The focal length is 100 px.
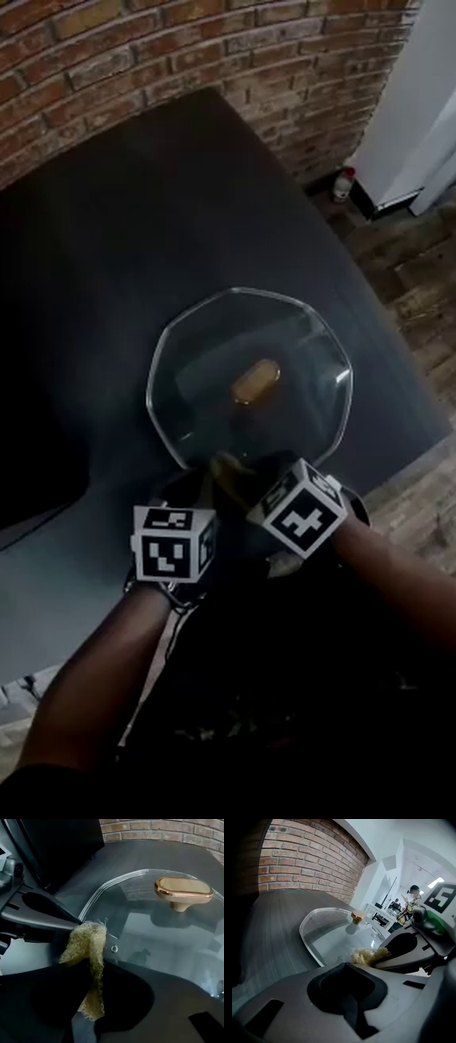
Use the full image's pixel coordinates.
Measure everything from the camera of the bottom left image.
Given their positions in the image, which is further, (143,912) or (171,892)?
(143,912)

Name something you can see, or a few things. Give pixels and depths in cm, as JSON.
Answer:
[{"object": "knob", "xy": [184, 892], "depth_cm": 9.1}, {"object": "lid", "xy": [181, 940], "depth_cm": 13.3}]

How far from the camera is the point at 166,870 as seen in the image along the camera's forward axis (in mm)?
211

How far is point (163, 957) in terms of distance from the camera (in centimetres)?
12.7

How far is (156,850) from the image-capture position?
30.7 centimetres

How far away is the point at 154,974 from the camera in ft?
0.39

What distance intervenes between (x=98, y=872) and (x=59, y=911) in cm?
21.4

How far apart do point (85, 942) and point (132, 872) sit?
0.690 feet

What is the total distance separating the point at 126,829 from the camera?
38.3cm

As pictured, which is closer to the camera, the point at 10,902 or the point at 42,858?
the point at 10,902

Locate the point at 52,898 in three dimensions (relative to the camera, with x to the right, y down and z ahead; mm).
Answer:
(-91, -47, 123)

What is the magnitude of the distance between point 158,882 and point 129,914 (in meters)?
0.08

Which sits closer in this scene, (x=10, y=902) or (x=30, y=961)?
(x=10, y=902)

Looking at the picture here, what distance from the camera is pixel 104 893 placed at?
0.21m

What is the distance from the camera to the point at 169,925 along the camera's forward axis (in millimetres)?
147

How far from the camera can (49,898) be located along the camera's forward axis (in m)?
0.12

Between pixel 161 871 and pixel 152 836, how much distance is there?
1.395 ft

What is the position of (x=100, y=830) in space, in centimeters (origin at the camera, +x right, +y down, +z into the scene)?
(-3.1, -44.1, 28.4)
